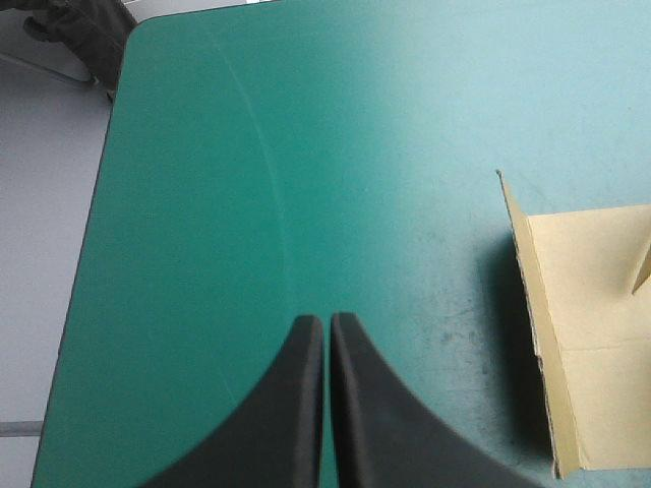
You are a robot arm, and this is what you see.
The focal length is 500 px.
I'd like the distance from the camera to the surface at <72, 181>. Roughly 55.1 inches.
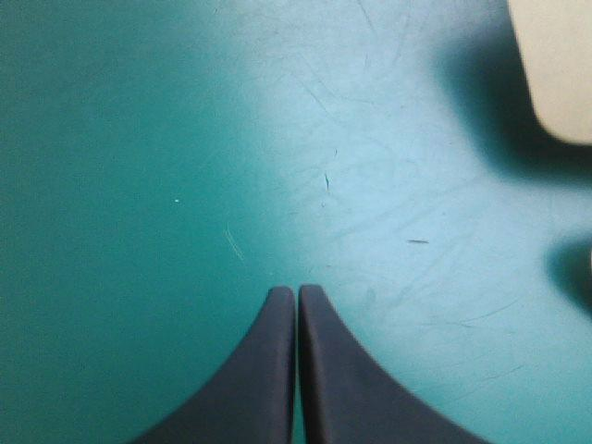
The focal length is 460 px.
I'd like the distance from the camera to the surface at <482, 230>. Roughly 8.0 inches.
